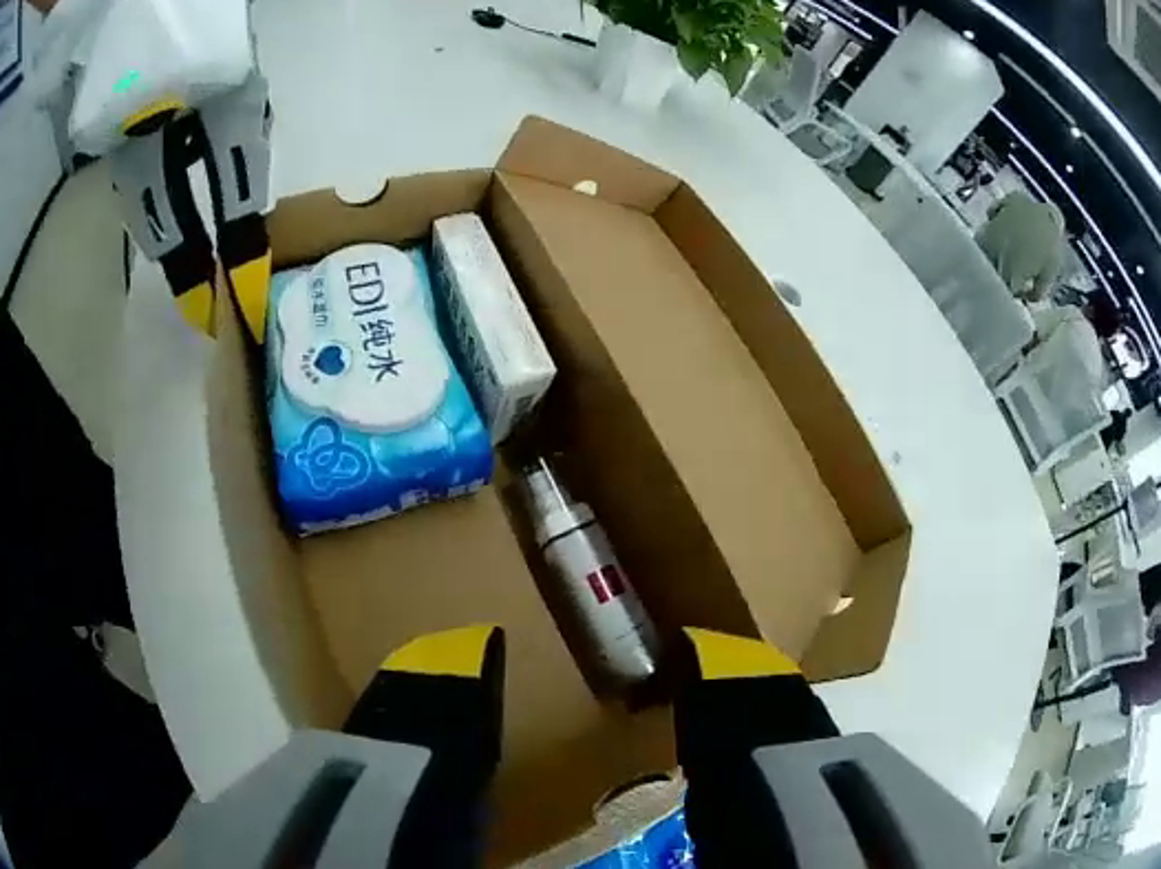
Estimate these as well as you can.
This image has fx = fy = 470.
**If the image were rotated 180 degrees in its own plane, which side of the bottle seen at (572, 541) would the blue tissue pack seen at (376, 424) be on, right or left?**
Right.

**Seen from behind a backlit sign showing this photo, does the blue tissue pack appear to the left or right of the bottle seen at (572, 541)?**
Right.

